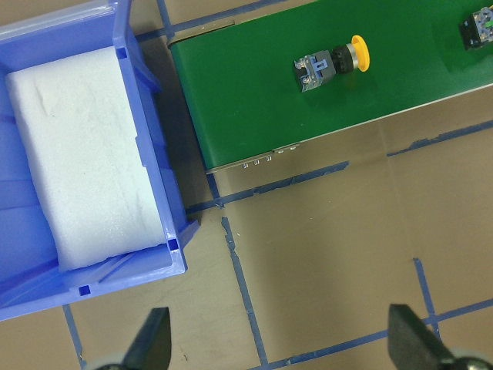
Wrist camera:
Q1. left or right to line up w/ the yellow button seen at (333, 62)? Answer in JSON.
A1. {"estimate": "right"}

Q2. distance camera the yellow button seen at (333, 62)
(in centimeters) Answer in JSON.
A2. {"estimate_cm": 40.8}

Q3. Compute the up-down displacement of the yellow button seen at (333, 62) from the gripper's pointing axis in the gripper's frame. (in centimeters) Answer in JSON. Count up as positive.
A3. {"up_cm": 17.3}

